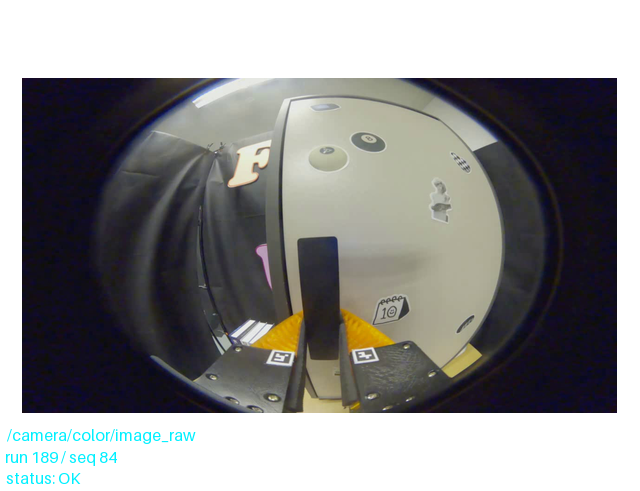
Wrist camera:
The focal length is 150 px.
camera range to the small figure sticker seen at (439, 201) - 12.2 cm
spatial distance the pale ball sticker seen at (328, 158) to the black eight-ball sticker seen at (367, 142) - 5.7 cm
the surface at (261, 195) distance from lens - 57.7 cm
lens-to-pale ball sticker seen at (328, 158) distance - 13.1 cm
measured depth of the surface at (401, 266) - 13.4 cm
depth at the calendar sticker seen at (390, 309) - 14.0 cm
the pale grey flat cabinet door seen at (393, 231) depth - 13.2 cm
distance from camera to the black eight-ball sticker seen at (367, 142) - 12.5 cm
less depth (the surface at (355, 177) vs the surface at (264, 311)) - the surface at (355, 177)
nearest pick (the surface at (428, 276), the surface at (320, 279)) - the surface at (320, 279)
